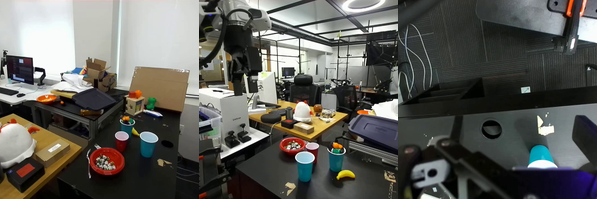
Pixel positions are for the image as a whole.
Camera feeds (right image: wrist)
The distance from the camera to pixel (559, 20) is 61.0 cm.
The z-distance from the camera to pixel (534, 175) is 9.4 cm.
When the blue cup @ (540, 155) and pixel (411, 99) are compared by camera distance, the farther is pixel (411, 99).
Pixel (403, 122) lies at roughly 74.5 cm from the camera.
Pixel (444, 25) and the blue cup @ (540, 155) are 111.8 cm apart.
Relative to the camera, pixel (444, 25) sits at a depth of 136.7 cm.
